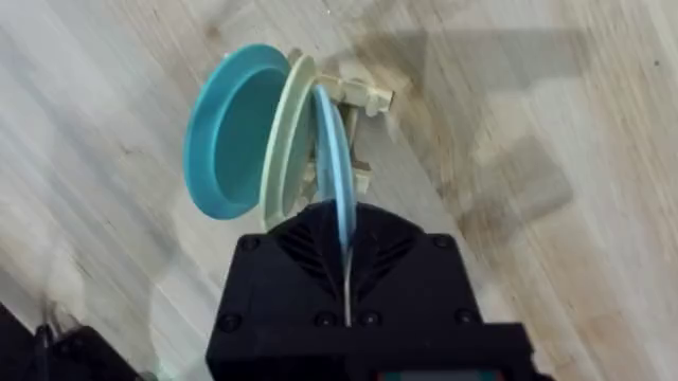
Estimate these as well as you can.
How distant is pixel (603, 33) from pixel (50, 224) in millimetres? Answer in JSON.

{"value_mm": 491}

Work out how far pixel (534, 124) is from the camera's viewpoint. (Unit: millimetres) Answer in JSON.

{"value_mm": 294}

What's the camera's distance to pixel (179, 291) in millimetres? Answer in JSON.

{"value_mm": 382}

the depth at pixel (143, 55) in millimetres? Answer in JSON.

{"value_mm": 303}

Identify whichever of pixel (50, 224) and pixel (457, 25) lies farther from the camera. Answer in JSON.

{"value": "pixel (50, 224)"}

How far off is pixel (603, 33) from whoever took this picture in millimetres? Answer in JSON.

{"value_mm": 268}

